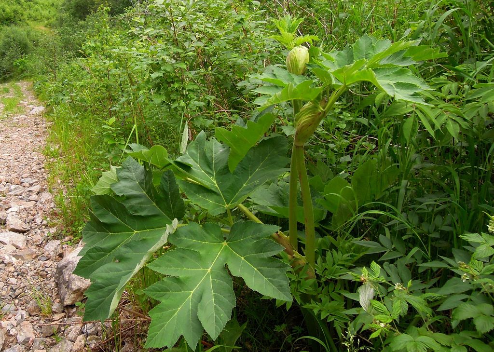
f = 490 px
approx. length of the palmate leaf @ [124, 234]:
0.53 meters
